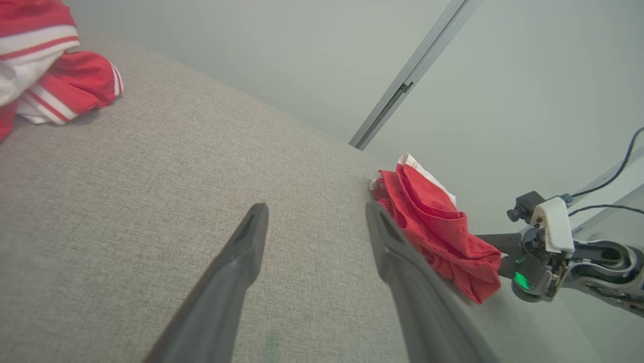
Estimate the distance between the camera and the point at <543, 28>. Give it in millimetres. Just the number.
623
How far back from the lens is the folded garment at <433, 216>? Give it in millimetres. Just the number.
290
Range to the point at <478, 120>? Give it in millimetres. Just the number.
790
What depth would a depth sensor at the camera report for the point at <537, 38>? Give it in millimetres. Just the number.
639
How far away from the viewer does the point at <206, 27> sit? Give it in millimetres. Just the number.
570
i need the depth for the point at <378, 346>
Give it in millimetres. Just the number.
198
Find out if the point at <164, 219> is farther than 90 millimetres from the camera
Yes
